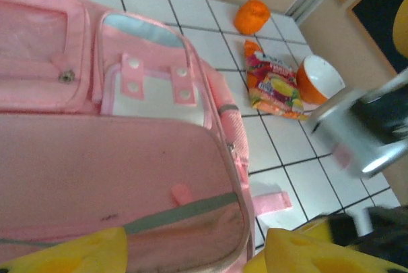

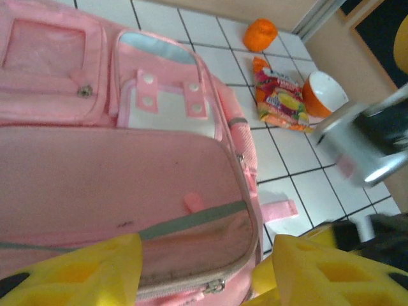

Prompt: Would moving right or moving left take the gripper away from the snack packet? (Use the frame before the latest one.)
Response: Left

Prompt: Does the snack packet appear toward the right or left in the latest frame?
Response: Right

